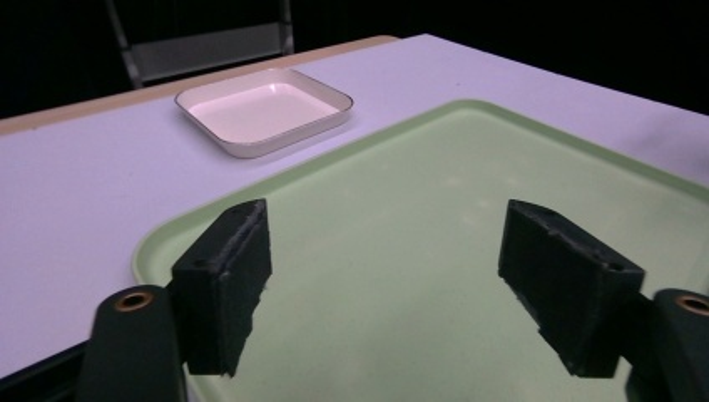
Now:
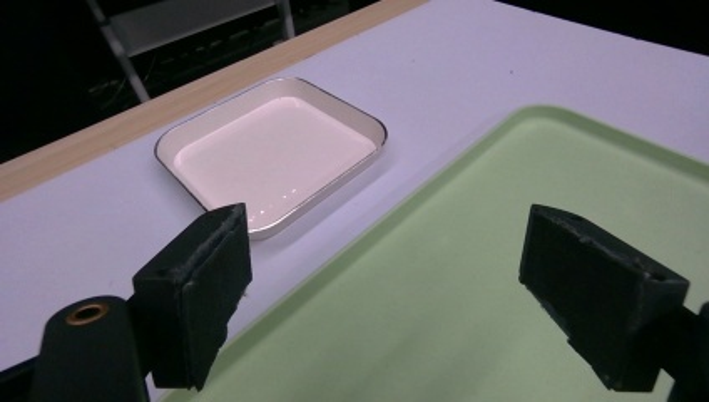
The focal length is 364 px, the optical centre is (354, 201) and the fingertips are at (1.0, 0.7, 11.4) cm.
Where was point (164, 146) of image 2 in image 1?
[183, 98]
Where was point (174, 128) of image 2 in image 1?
[193, 86]
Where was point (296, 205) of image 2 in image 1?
[279, 133]
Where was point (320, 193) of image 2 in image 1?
[297, 129]
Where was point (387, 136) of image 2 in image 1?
[352, 104]
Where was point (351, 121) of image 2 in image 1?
[328, 99]
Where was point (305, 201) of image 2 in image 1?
[285, 133]
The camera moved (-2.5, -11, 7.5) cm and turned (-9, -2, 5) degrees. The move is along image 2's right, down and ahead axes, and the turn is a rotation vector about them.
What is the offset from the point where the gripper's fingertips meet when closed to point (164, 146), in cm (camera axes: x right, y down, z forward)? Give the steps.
Match in image 1: (183, 98)
Lens distortion: small
With the camera's turn undone = (183, 98) rotated by (9, 2, -5) degrees = (178, 51)
Parallax in y = 51 - 146 = -95 px
Pixels from centre = 51 - 201 = -150 px
Depth = (focal length × move down - pixels from centre × move ahead) / parallax = (364 × (-11) - (-150) × 7.5) / (-95) = (-4004 - (-1125)) / (-95) = -2879 / (-95) = 30.3 cm
Right of the camera = (x - centre x) × depth / focal length = (164 - 354) × 30.3 / 364 = -15.8 cm
Down from the camera = (y - centre y) × depth / focal length = (146 - 201) × 30.3 / 364 = -4.6 cm
From the fingertips = (right, down, depth) - fingertips = (-15.8, -4.6, 30.3) - (1.0, 0.7, 11.4) = (-16.8, -5.3, 18.9) cm
Between the fingers? no
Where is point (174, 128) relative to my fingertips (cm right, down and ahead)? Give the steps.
Match in image 1: (193, 86)
Lens distortion: small
With the camera's turn undone = (193, 86) rotated by (9, 2, -5) degrees = (186, 37)
Parallax in y = 37 - 128 = -91 px
Pixels from centre = 37 - 201 = -164 px
Depth = (focal length × move down - pixels from centre × move ahead) / parallax = (364 × (-11) - (-164) × 7.5) / (-91) = (-4004 - (-1230)) / (-91) = -2774 / (-91) = 30.5 cm
Right of the camera = (x - centre x) × depth / focal length = (174 - 354) × 30.5 / 364 = -15.1 cm
Down from the camera = (y - centre y) × depth / focal length = (128 - 201) × 30.5 / 364 = -6.1 cm
From the fingertips = (right, down, depth) - fingertips = (-15.1, -6.1, 30.5) - (1.0, 0.7, 11.4) = (-16.1, -6.8, 19.1) cm
Between the fingers? no
